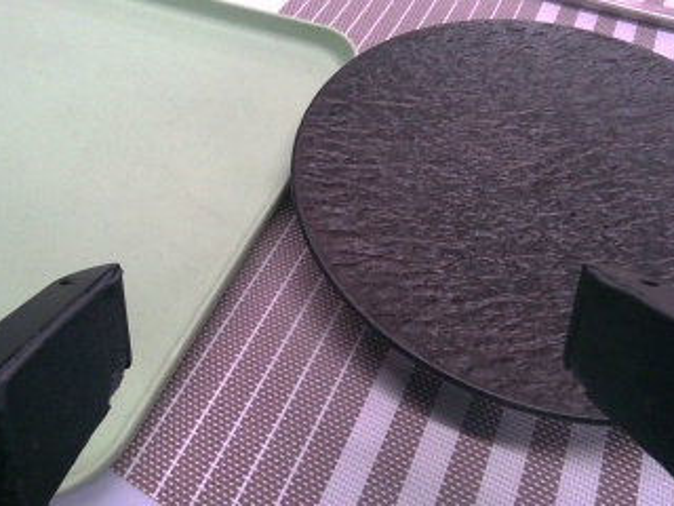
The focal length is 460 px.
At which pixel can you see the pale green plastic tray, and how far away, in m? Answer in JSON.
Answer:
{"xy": [13, 159], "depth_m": 0.226}

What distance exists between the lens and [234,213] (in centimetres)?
21.1

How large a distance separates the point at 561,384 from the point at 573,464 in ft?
0.10

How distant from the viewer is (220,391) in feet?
0.56

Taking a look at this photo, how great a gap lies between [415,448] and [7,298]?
0.18 metres

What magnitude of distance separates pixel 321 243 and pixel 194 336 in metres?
0.06

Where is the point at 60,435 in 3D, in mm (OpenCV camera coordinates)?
(-42, 28, 66)

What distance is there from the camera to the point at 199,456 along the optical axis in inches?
6.21

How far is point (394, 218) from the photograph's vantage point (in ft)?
0.64

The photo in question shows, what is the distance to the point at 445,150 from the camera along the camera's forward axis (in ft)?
0.71

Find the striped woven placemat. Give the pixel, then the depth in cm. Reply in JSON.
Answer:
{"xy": [298, 420], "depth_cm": 16.6}

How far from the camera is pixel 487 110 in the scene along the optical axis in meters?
0.23

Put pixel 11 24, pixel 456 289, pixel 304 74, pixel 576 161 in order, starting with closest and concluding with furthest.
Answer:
1. pixel 456 289
2. pixel 576 161
3. pixel 304 74
4. pixel 11 24

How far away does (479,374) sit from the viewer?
15.5 cm

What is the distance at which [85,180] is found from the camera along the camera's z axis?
220mm

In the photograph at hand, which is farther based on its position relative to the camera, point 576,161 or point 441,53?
point 441,53

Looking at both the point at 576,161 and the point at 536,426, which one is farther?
the point at 576,161

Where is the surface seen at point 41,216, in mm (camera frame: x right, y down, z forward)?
(-141, -18, 207)

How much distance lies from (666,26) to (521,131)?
152mm

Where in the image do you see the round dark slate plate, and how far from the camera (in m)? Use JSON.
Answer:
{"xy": [531, 199], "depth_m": 0.207}
